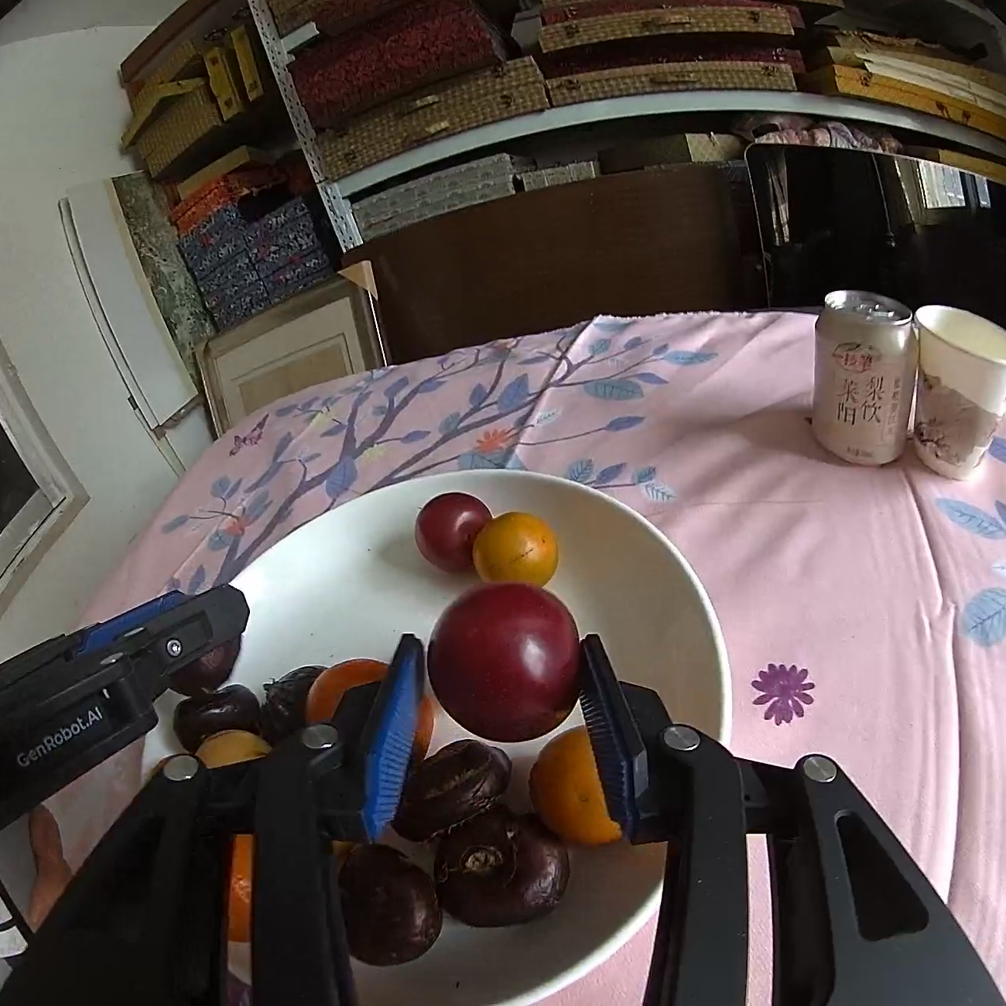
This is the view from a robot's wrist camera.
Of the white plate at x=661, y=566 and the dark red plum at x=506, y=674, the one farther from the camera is the white plate.
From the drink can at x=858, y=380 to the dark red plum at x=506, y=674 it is 9 inches.
